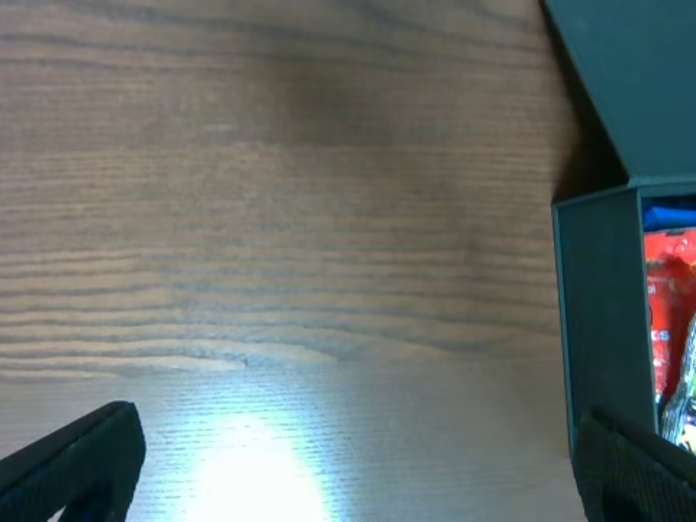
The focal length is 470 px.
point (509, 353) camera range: 12.7 inches.
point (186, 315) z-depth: 11.9 inches.
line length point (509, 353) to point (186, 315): 8.6 inches.
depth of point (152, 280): 11.8 inches.
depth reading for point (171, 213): 11.9 inches.
